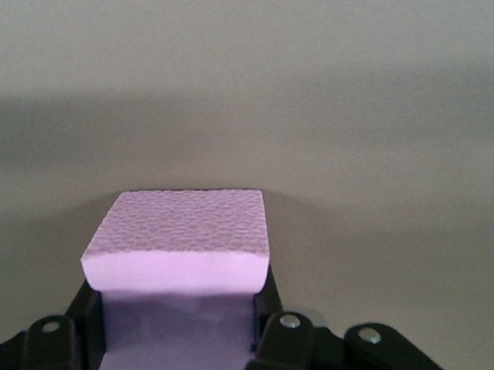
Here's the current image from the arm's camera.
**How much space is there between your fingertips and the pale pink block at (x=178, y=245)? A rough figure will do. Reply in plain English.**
The pale pink block at (x=178, y=245) is 0.04 m away.

